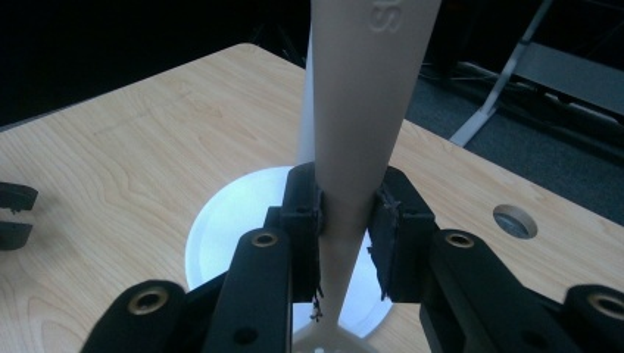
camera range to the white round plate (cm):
34.0
